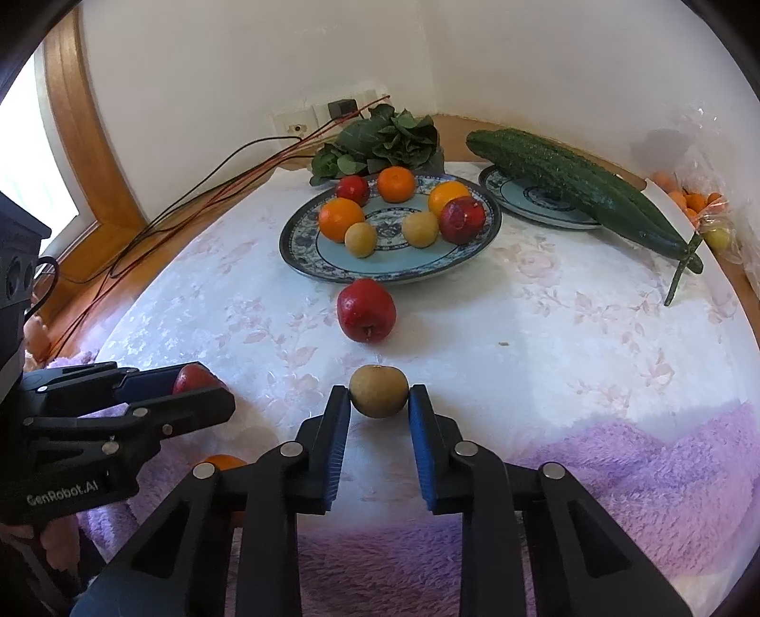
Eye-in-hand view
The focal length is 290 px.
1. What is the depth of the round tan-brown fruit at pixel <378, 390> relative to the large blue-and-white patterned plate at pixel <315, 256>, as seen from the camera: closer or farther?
closer
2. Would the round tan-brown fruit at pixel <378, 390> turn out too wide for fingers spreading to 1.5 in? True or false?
false
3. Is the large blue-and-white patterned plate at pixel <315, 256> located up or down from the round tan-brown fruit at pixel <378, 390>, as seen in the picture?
up
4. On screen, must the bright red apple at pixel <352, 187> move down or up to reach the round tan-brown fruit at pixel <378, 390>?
down
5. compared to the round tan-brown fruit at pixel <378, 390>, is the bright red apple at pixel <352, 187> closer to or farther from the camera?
farther
